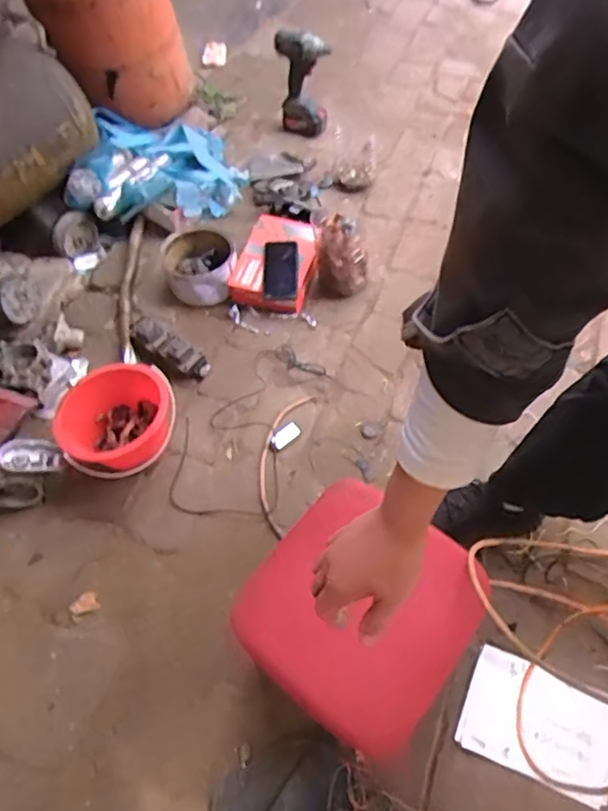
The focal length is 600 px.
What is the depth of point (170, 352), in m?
1.10
